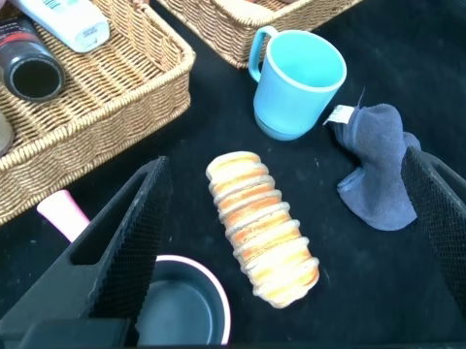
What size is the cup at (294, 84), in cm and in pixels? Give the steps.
Actual size ≈ 11.2 cm
Edge pixels: (287, 140), (302, 31)
Size in the image = sqrt((302 - 287)^2 + (140 - 31)^2) = 110 px
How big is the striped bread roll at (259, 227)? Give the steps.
Actual size ≈ 14.2 cm
Edge pixels: (221, 155), (298, 299)
Size in the image = sqrt((298 - 221)^2 + (299 - 155)^2) = 163 px
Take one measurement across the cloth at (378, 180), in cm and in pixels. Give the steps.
Actual size ≈ 14.0 cm
Edge pixels: (375, 106), (381, 230)
Size in the image = sqrt((381 - 375)^2 + (230 - 106)^2) = 124 px
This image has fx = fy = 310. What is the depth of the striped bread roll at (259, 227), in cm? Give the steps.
Distance from the camera = focal length * actual size / size in the image = 310 * 14.2 / 163 = 27.0 cm
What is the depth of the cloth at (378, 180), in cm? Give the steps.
Distance from the camera = focal length * actual size / size in the image = 310 * 14.0 / 124 = 35.0 cm
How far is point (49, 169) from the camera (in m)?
0.252
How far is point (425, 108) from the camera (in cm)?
44.5
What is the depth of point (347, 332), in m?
0.273
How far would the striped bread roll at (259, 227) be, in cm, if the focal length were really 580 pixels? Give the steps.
Distance from the camera = focal length * actual size / size in the image = 580 * 14.2 / 163 = 50.5 cm
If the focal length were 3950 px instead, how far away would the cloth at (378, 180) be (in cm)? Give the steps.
Distance from the camera = focal length * actual size / size in the image = 3950 * 14.0 / 124 = 446.0 cm
